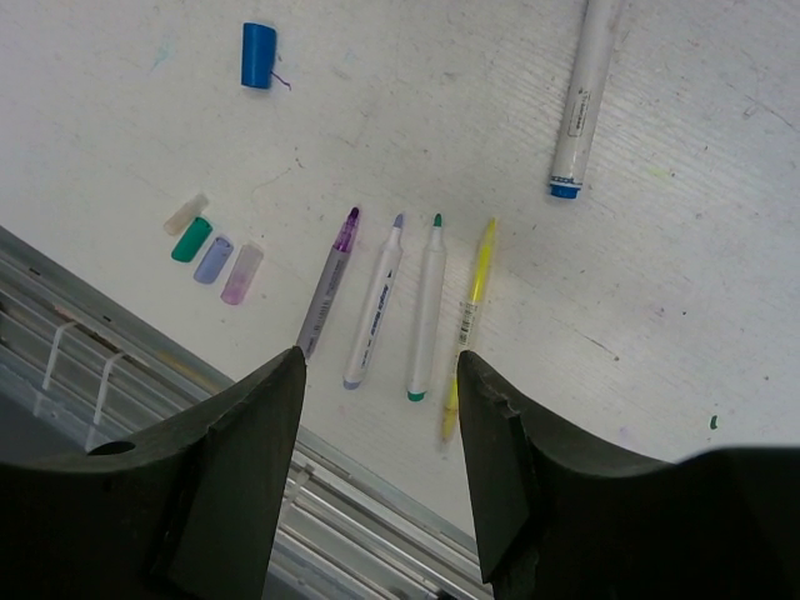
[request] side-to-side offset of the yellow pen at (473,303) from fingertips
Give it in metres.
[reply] Just about 0.046 m right.
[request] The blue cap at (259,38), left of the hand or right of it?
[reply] Left, as far as I can tell.
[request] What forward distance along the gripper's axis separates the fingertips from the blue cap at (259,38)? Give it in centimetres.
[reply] 19.1 cm forward.
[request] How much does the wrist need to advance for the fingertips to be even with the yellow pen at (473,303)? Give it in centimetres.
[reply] Around 9.2 cm forward.
